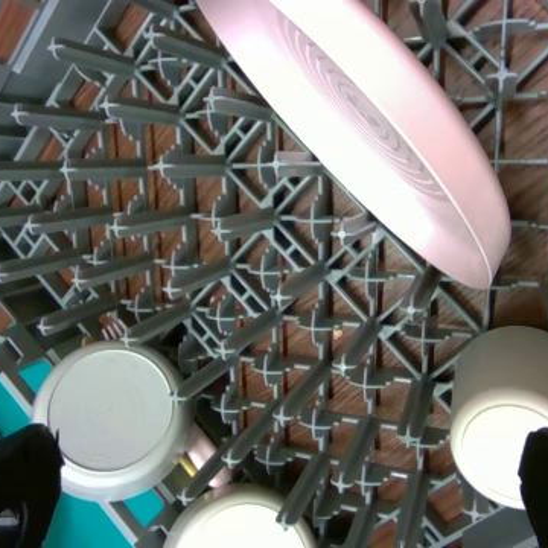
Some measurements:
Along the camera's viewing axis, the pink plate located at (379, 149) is 30.4 cm out.
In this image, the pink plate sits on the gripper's right.
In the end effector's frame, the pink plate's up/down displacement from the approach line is 1.3 cm up.
